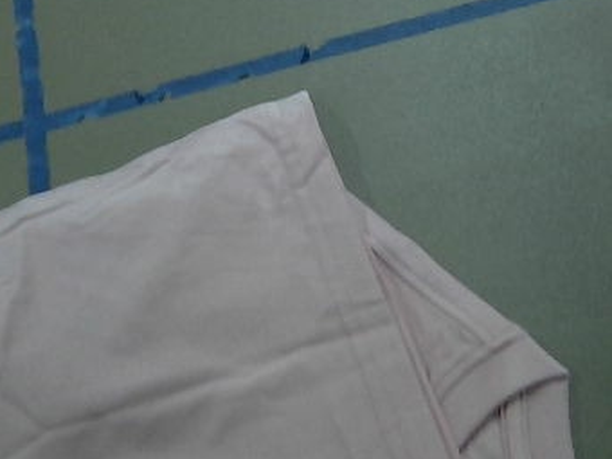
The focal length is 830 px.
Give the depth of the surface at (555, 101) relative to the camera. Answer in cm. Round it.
35
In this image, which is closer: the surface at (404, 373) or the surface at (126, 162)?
surface at (404, 373)
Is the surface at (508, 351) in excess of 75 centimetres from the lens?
No
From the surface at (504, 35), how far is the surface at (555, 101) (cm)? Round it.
4
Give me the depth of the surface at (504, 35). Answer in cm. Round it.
37
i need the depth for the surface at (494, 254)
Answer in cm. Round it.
32
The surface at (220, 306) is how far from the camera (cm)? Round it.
33
